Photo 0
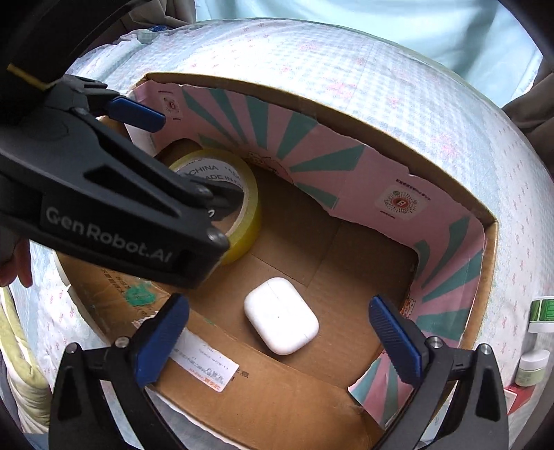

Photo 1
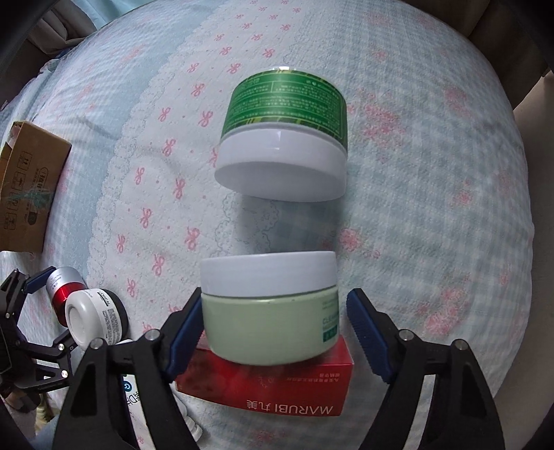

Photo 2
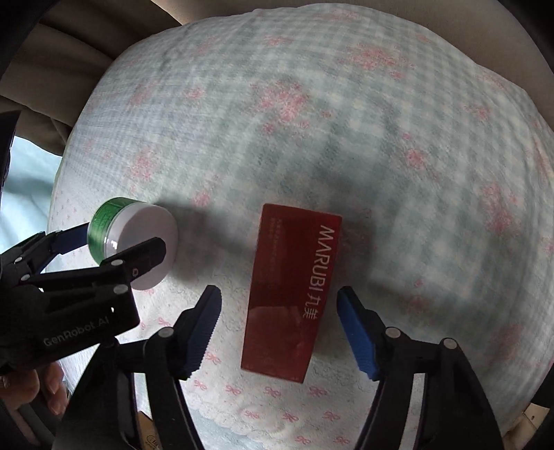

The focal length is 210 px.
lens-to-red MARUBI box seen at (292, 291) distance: 10.5cm
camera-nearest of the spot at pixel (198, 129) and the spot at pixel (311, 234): the spot at pixel (311, 234)
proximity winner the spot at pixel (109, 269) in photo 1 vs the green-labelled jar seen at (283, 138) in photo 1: the green-labelled jar seen at (283, 138) in photo 1
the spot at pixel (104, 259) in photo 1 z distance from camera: 14.9cm
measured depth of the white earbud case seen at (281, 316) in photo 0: 14.6cm
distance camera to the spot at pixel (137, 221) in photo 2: 12.3cm
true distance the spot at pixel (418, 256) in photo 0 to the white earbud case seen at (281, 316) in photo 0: 12.5cm
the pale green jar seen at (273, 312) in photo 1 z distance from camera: 7.2cm
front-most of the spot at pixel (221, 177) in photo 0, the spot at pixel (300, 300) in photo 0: the spot at pixel (300, 300) in photo 0
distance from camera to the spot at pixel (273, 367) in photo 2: 10.9cm
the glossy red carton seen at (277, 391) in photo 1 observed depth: 9.0cm
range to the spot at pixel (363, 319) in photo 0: 15.4cm
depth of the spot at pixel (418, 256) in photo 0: 15.3cm
